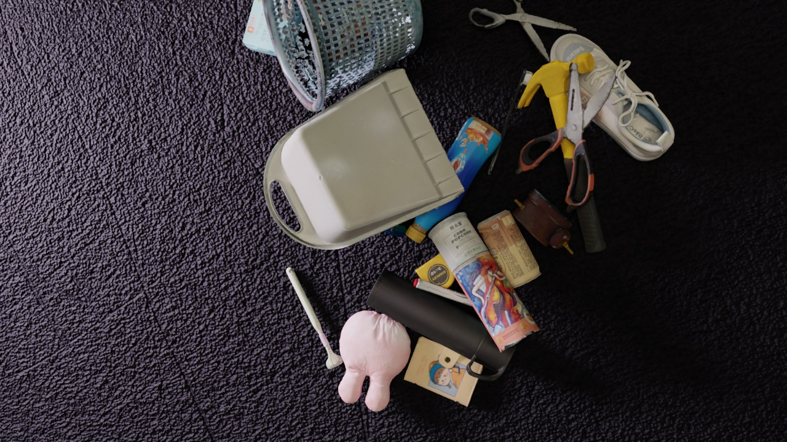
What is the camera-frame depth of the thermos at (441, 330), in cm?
90.5
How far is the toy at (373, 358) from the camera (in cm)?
94.0
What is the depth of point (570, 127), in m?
0.837
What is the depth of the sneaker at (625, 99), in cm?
85.7
